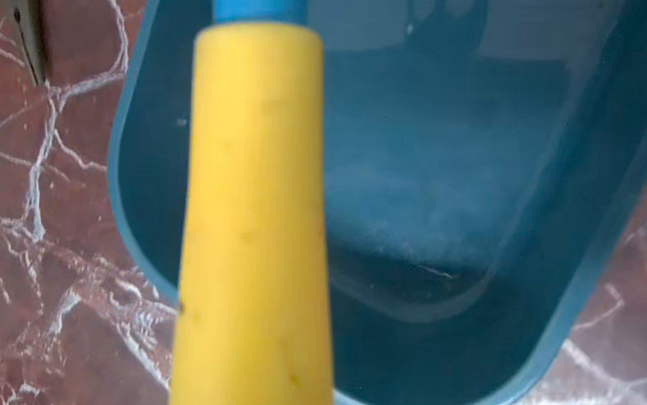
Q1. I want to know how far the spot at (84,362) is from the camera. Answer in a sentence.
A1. The spot at (84,362) lies at roughly 30.4cm from the camera.

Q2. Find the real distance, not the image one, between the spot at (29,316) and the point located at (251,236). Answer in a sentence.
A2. From the spot at (29,316) to the point located at (251,236) it is 29.8cm.

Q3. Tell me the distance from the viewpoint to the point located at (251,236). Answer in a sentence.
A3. The point located at (251,236) is at a depth of 7.1cm.

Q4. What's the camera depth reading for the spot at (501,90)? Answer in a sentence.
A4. From where the picture was taken, the spot at (501,90) is about 23.2cm away.

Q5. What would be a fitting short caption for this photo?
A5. Yellow handle over a blue tub

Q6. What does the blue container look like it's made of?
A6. Plastic

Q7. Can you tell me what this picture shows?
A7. A blurry yellow handle with a blue collar is held in front of a blue tub resting on a reddish-brown, white-veined surface, with part of a dark object at the top left.

